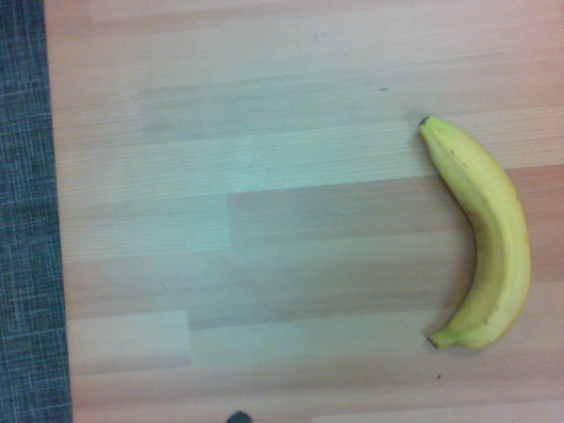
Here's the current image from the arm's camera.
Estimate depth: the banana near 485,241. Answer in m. 0.413 meters.
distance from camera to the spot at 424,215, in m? 0.437 meters.
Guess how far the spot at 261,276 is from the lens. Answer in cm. 43.9 centimeters.
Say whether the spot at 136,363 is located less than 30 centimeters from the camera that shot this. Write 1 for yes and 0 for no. 0
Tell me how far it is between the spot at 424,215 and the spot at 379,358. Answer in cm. 11.4 centimeters.
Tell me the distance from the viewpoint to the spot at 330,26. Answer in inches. 17.5 inches.
